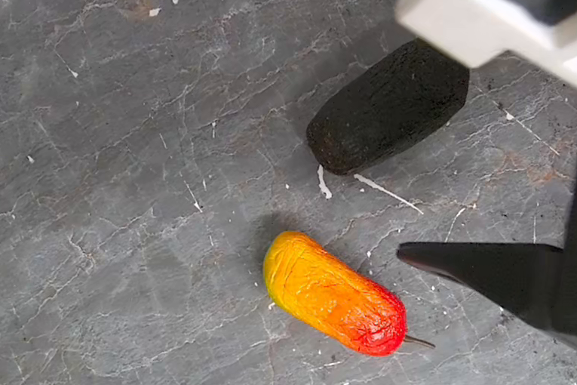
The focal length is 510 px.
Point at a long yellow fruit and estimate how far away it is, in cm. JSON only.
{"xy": [317, 288], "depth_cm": 26.6}
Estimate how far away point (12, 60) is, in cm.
30.1
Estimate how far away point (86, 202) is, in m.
0.296
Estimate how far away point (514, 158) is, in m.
0.302
